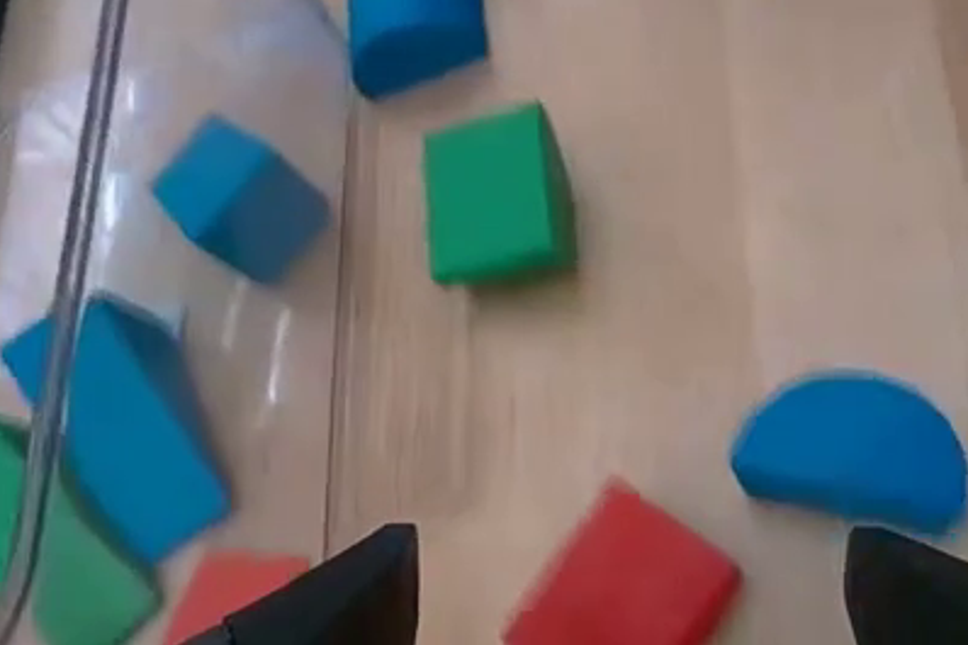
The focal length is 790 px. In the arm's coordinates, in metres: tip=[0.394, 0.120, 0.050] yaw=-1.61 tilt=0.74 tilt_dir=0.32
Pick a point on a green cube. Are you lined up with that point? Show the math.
Green cube: at (494, 198)
Going straight down, the gripper lands at: (684, 601)
Gap right in the picture: about -0.037 m
Gap up in the picture: about 0.090 m
Picture right, in the arm's axes = (cos(yaw), sin(yaw)) = (cos(-1.61), sin(-1.61)) = (-0.039, -0.999)
Picture up, in the arm's axes = (-sin(yaw), cos(yaw)) = (0.999, -0.039)
Move = gap right * picture right + gap up * picture up = -0.037 * (-0.039, -0.999) + 0.090 * (0.999, -0.039) = (0.091, 0.033) m
Target = tip + move = (0.394, 0.120) + (0.091, 0.033) = (0.485, 0.153) m
Length of the move = sqrt(0.091^2 + 0.033^2) = 0.097 m
Lined up (within 0.02 m)? 0.097 >= 0.02, so no
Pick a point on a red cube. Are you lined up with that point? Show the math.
Red cube: at (616, 604)
Going straight down, the gripper lands at: (684, 601)
Gap right in the picture: about -0.012 m
Gap up in the picture: about 0.000 m
Picture right, in the arm's axes = (cos(yaw), sin(yaw)) = (cos(-1.61), sin(-1.61)) = (-0.039, -0.999)
Picture up, in the arm's axes = (-sin(yaw), cos(yaw)) = (0.999, -0.039)
Move = gap right * picture right + gap up * picture up = -0.012 * (-0.039, -0.999) + 0.000 * (0.999, -0.039) = (0.000, 0.012) m
Target = tip + move = (0.394, 0.120) + (0.000, 0.012) = (0.394, 0.132) m
Length of the move = sqrt(0.000^2 + 0.012^2) = 0.012 m
Lined up (within 0.02 m)? 0.012 < 0.02, so yes
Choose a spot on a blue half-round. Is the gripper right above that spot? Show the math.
Blue half-round: at (852, 451)
Going straight down, the gripper lands at: (684, 601)
Gap right in the picture: about 0.030 m
Gap up in the picture: about 0.022 m
Picture right, in the arm's axes = (cos(yaw), sin(yaw)) = (cos(-1.61), sin(-1.61)) = (-0.039, -0.999)
Picture up, in the arm's axes = (-sin(yaw), cos(yaw)) = (0.999, -0.039)
Move = gap right * picture right + gap up * picture up = 0.030 * (-0.039, -0.999) + 0.022 * (0.999, -0.039) = (0.021, -0.031) m
Target = tip + move = (0.394, 0.120) + (0.021, -0.031) = (0.415, 0.089) m
Length of the move = sqrt(0.021^2 + (-0.031)^2) = 0.037 m
Lined up (within 0.02 m)? 0.037 >= 0.02, so no
